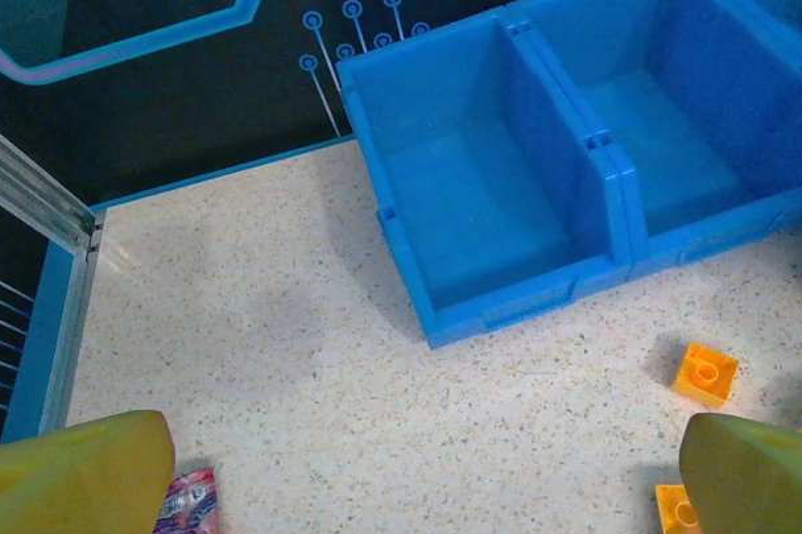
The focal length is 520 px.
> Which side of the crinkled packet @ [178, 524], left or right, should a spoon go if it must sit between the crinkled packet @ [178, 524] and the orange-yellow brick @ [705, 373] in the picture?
right
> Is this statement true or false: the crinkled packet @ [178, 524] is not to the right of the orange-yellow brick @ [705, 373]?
true
